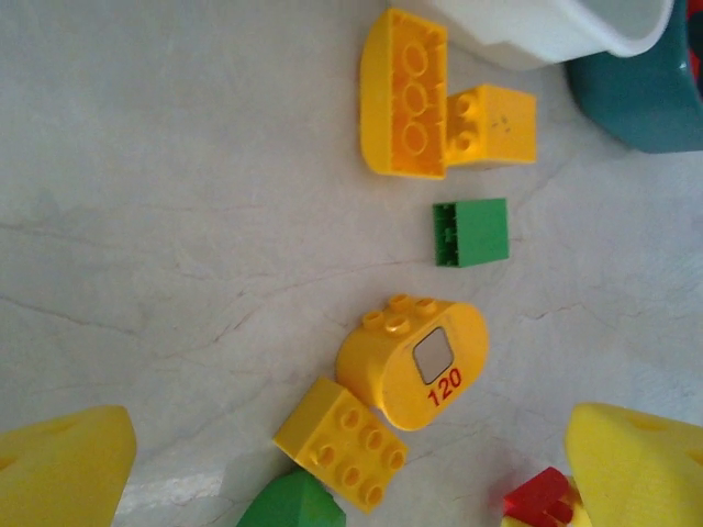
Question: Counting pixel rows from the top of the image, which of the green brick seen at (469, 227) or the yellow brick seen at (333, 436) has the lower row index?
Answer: the green brick

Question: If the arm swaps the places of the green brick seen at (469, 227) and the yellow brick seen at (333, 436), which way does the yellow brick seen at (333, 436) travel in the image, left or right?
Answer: right

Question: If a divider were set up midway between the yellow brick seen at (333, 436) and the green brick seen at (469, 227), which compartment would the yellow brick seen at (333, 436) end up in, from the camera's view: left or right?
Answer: left

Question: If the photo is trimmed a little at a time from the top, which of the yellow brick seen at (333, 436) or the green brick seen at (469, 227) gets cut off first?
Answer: the green brick

